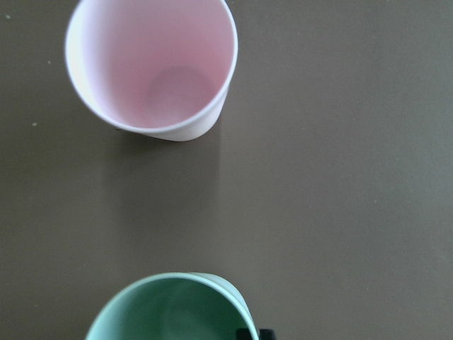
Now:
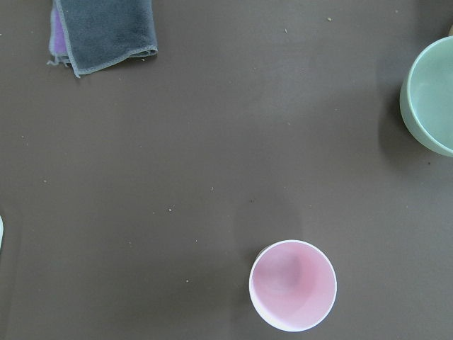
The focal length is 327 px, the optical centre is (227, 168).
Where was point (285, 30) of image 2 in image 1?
out of view
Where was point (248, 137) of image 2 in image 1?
out of view
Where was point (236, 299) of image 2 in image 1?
[114, 151]
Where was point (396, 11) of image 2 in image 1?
out of view
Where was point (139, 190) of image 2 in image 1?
out of view
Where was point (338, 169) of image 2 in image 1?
out of view
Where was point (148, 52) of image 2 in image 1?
out of view
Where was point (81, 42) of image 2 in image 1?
out of view
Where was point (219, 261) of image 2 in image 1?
hidden
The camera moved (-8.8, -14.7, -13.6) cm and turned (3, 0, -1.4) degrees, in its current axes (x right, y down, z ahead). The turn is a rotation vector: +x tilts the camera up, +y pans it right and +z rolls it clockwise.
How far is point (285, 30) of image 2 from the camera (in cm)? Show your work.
In image 1: out of view, so can't triangulate
Depth by eye: about 40.9 cm
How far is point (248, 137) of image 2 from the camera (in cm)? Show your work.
In image 1: out of view, so can't triangulate
Depth by eye: about 39.0 cm
